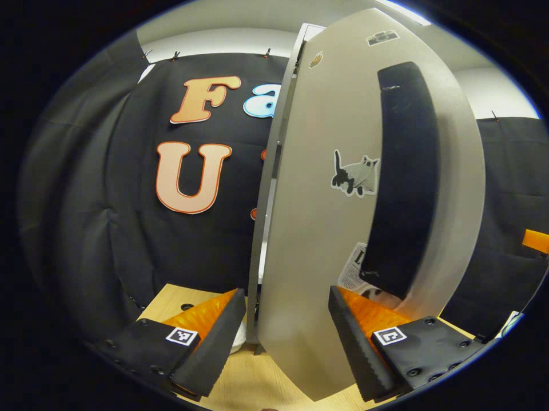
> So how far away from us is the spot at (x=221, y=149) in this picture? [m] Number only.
0.675
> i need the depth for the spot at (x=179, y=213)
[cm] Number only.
67.4
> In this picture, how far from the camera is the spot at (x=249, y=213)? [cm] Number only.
73.2
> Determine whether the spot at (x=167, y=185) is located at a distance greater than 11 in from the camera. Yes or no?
yes
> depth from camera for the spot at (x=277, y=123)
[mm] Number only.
272
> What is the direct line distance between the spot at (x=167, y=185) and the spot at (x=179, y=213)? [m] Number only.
0.139
